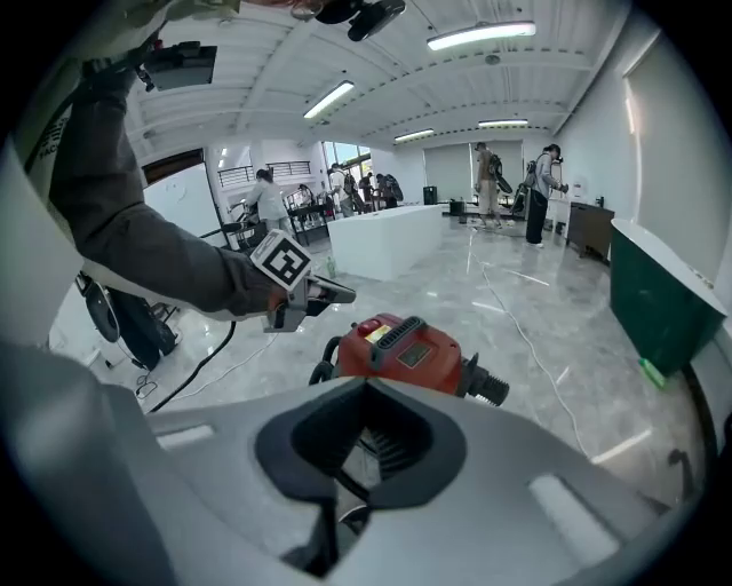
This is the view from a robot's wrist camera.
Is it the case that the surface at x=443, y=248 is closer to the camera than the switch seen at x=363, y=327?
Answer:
nope
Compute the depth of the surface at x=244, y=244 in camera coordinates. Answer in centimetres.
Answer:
317.8
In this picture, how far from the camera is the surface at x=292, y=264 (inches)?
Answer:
9.2
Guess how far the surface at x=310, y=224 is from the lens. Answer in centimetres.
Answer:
408.9
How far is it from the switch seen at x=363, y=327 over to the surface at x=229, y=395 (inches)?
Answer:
37.2
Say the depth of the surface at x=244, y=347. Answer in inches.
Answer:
41.2
